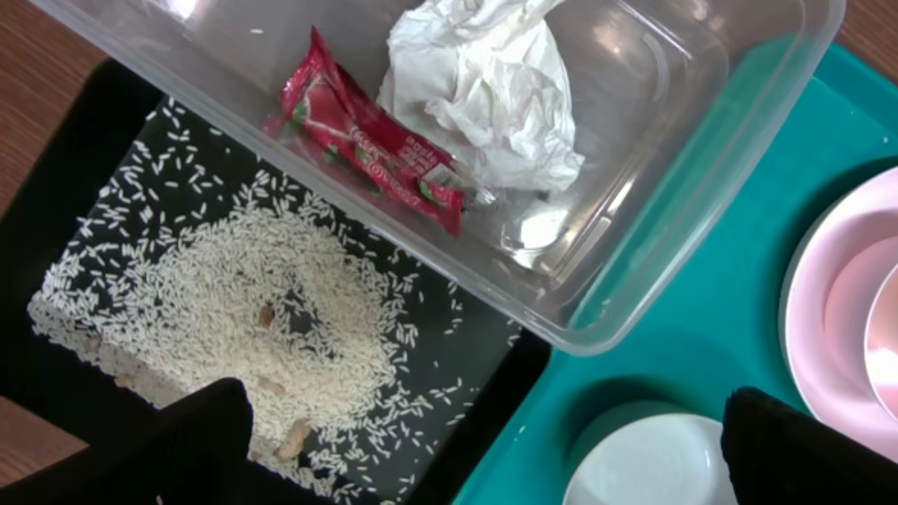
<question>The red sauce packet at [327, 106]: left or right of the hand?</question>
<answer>Left.</answer>
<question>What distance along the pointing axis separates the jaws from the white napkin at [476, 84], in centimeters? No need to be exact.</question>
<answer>19 cm.</answer>
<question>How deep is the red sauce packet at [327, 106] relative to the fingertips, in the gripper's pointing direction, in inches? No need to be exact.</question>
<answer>7 in.</answer>
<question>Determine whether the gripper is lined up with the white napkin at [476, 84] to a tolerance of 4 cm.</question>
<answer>Yep.</answer>
